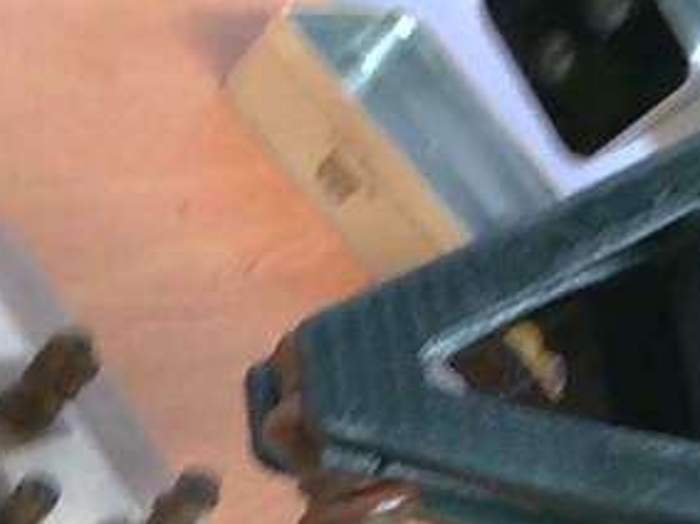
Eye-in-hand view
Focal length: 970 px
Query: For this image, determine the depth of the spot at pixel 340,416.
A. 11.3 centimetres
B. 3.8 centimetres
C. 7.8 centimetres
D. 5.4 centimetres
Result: A
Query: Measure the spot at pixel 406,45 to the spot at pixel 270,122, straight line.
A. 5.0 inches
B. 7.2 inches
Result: B
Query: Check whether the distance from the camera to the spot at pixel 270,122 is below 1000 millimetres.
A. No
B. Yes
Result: B
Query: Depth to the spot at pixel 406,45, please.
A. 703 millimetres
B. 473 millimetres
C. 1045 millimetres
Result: A
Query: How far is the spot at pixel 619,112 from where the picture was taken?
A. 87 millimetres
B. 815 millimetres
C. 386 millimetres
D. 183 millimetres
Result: D
